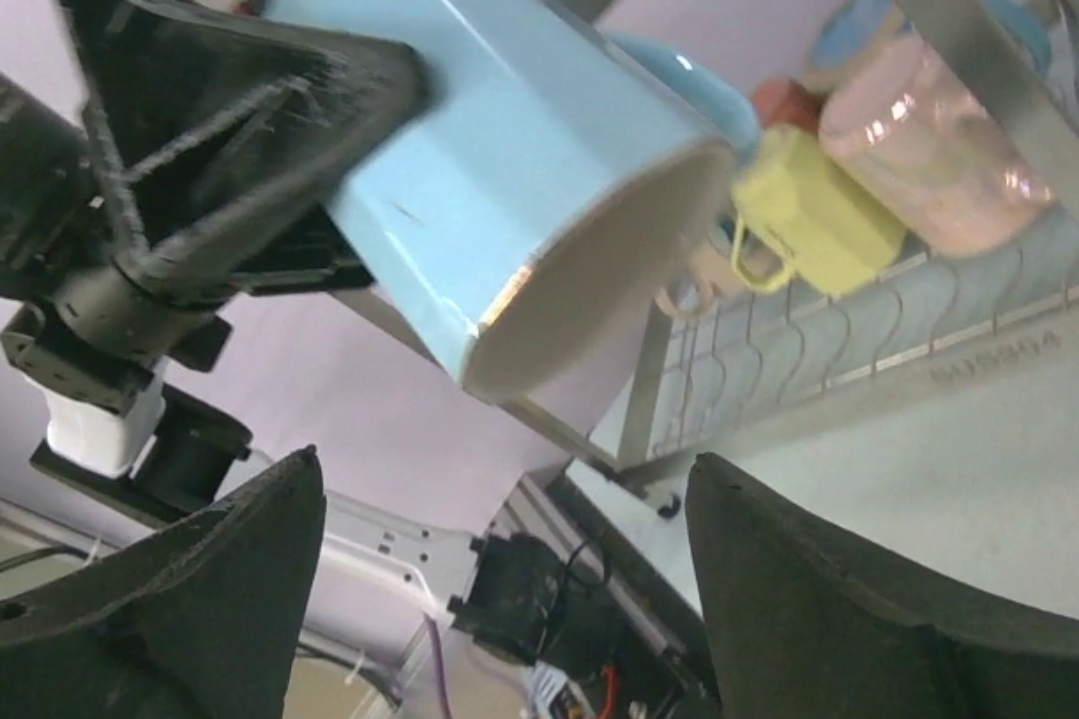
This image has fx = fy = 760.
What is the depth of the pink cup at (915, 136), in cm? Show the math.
Actual size ≈ 13.5 cm
Edges: (853, 74), (1014, 235)
Size in the image = √((1014 − 853)² + (235 − 74)²) = 228 px
Distance from the camera = focal length × actual size ÷ size in the image = 760 × 13.5 ÷ 228 = 45.0 cm
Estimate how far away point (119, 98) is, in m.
0.18
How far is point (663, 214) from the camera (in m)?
0.18
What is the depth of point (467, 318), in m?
0.15
